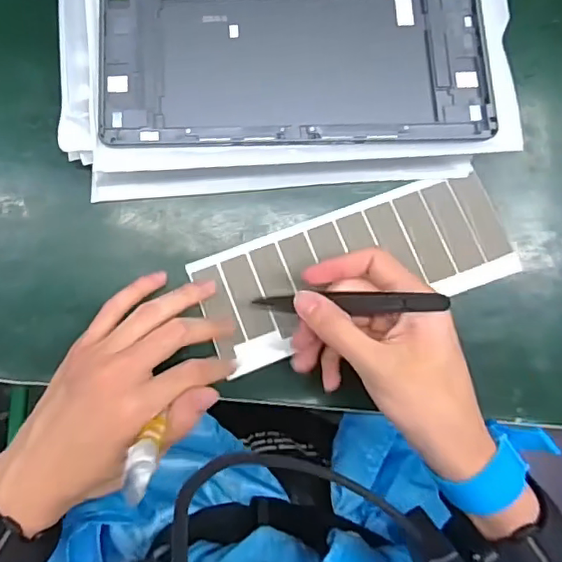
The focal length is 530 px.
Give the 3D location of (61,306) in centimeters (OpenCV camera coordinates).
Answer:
(-15.4, 1.9, 35.8)

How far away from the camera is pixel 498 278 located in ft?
1.354

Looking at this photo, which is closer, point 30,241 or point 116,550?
point 30,241

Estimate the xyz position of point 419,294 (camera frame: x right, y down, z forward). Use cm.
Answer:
(7.4, 0.4, 33.1)

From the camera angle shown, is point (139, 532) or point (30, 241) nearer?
point (30, 241)

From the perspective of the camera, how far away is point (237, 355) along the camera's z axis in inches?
14.75

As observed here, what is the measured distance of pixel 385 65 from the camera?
1.163 feet

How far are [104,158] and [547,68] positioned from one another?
0.346 meters

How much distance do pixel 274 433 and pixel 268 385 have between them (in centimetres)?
15.4

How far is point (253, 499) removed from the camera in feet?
1.509

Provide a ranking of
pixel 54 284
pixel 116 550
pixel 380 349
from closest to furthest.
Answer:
1. pixel 380 349
2. pixel 54 284
3. pixel 116 550

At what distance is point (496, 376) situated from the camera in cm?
41.7

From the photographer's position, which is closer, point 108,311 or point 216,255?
point 108,311

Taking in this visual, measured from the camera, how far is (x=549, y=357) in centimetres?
42.3

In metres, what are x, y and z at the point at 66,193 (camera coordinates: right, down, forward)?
(-0.156, -0.062, 0.358)

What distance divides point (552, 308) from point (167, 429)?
0.278 meters

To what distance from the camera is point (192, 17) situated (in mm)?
324

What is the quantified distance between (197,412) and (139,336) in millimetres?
54

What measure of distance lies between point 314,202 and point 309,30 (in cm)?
12.1

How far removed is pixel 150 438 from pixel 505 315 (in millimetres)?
259

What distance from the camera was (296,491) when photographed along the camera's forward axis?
0.480 m

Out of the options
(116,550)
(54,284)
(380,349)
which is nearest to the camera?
(380,349)

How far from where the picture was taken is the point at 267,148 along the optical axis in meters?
0.336
